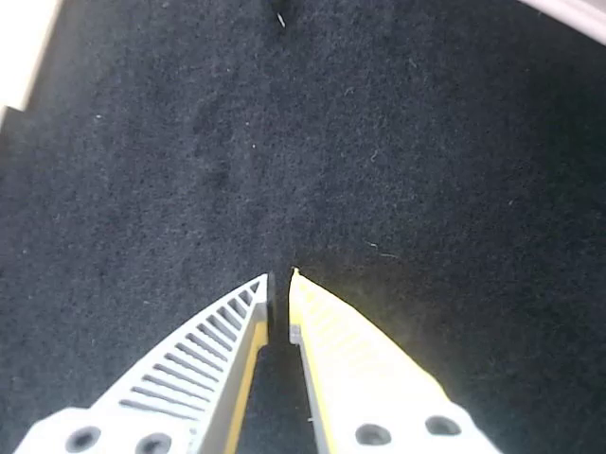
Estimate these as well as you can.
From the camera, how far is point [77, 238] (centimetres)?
The camera is 14.7 centimetres from point [77, 238].
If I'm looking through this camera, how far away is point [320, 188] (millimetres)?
The camera is 145 millimetres from point [320, 188].
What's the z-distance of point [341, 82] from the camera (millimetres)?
Point [341, 82] sits about 148 millimetres away.
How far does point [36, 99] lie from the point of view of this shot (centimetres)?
15.2 centimetres or so.
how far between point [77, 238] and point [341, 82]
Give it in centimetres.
About 10.5 centimetres apart.
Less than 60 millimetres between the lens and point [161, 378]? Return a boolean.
false
